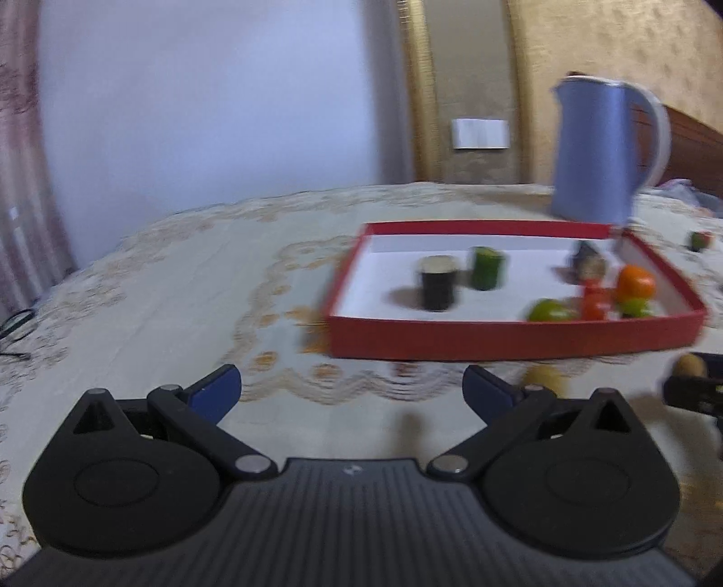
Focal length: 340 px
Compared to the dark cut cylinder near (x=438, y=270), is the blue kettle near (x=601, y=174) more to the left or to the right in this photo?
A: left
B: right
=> B
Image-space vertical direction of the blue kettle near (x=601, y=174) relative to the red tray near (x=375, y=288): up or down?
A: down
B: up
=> B
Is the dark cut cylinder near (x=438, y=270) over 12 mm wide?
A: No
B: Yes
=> B
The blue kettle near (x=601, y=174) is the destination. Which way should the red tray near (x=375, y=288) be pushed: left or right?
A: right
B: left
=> A
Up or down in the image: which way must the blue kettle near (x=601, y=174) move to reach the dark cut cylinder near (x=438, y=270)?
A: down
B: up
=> A
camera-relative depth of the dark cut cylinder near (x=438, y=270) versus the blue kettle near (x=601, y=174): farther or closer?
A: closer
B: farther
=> A
